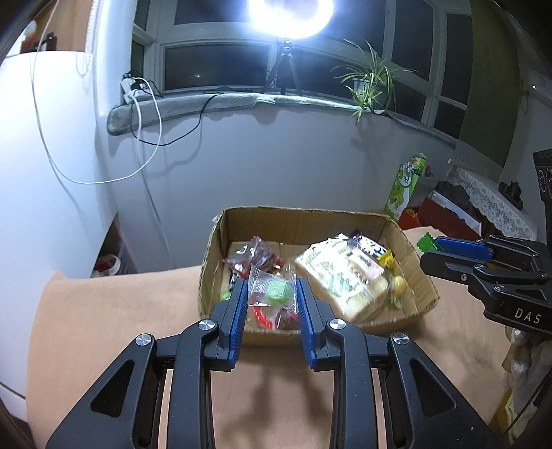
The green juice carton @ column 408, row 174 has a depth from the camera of 75.1 cm.
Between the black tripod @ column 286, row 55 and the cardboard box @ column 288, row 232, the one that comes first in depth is the cardboard box.
